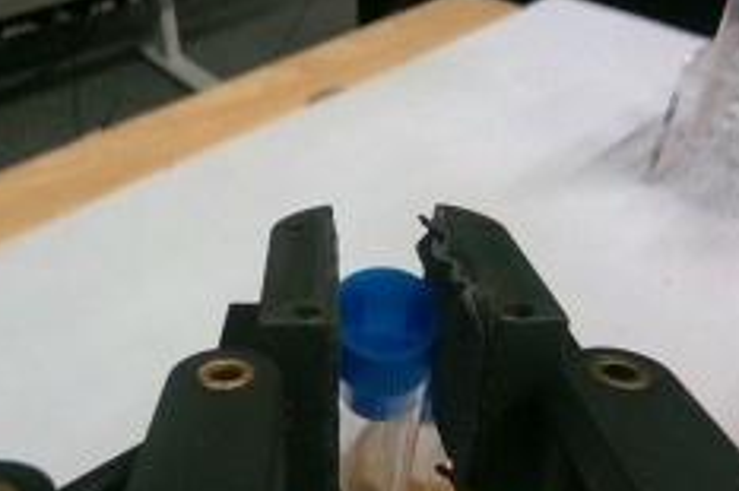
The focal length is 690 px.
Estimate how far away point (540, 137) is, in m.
0.423
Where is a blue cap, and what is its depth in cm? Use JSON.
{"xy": [388, 327], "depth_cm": 10.0}
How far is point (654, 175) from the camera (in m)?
0.379
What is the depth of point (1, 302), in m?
0.319
